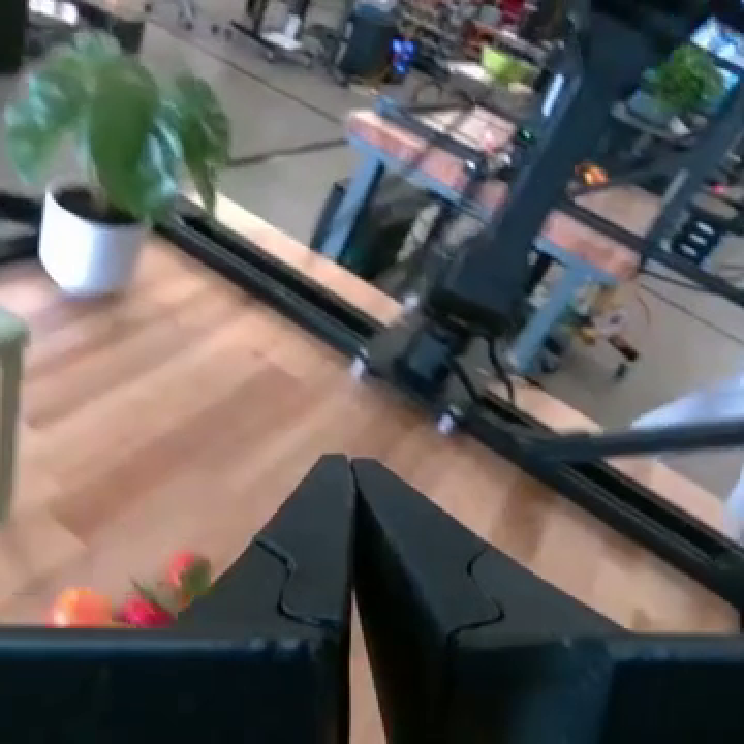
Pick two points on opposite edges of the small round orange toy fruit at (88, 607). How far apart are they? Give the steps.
Physical span ~ 3.3 cm
Endpoints: (52, 607), (114, 607)
Span in the image = 114 - 52 = 62 px
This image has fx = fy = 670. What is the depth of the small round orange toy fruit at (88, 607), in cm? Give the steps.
Depth = focal length * physical span / span in the image = 670 * 3.3 / 62 = 35.7 cm
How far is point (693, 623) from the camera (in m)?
0.566
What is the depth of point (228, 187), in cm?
324.7
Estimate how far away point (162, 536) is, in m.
0.452
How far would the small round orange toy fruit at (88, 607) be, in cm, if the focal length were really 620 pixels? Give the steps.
Depth = focal length * physical span / span in the image = 620 * 3.3 / 62 = 33.0 cm
